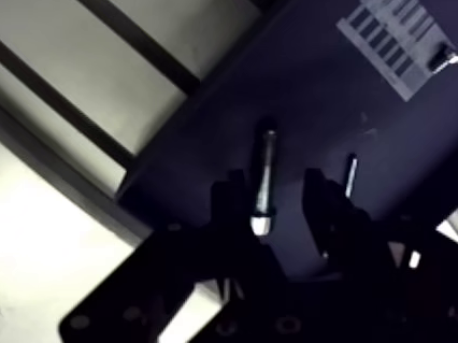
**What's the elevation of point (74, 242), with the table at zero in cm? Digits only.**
0.0

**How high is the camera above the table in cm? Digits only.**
16.3

